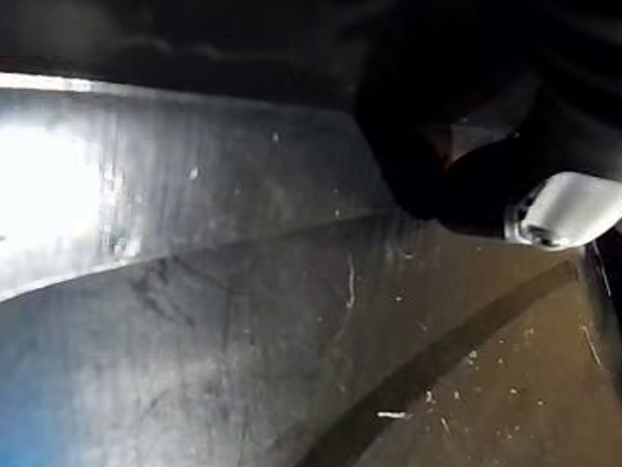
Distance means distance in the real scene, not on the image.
A straight line from the spot at (x=406, y=418) to the spot at (x=513, y=236) would be 5.9 cm long.
distance from the spot at (x=527, y=425) to the spot at (x=358, y=63) is roughly 12.7 cm
Between the spot at (x=513, y=236) and the spot at (x=140, y=7), the one closer to the camera is the spot at (x=140, y=7).
The range from the camera to the spot at (x=527, y=425) is 16.4 cm.
By my estimate, the spot at (x=406, y=418) is 14.3 cm from the camera.
The Euclidean distance from the spot at (x=331, y=40) to the spot at (x=140, y=7) measures 3.6 cm.
The distance from the camera to the spot at (x=9, y=265) is 9.5 cm.
